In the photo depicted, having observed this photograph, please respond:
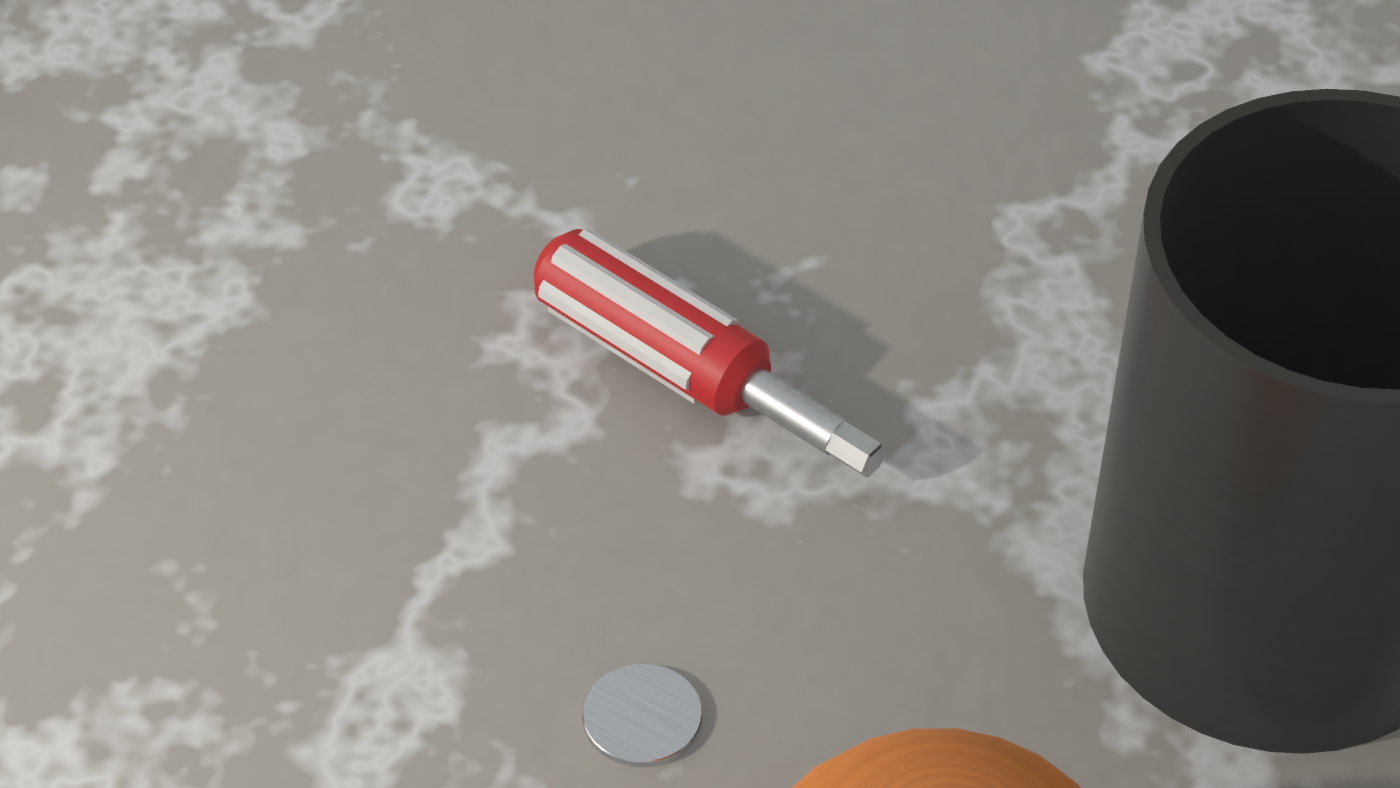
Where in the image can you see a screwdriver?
[684,341]

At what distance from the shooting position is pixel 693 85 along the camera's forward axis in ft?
2.361

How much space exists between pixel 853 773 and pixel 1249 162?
0.474 feet

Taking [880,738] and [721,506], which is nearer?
[880,738]

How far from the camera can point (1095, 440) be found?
648mm

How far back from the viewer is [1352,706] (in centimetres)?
58.5

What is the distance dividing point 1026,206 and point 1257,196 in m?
0.116

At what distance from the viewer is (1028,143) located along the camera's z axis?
27.86 inches

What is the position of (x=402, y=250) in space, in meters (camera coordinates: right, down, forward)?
(-0.067, -0.032, 0.683)

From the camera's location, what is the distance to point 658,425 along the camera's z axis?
25.58 inches

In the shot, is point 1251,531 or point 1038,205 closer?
point 1251,531

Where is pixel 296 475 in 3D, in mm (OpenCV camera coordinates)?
(-85, 17, 640)

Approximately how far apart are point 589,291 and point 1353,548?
184 millimetres

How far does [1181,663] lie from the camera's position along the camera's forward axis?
587 mm

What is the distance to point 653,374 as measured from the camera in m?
0.654

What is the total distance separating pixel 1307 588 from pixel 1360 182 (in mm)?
81

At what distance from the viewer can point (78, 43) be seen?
0.727 metres

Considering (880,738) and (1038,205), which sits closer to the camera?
(880,738)
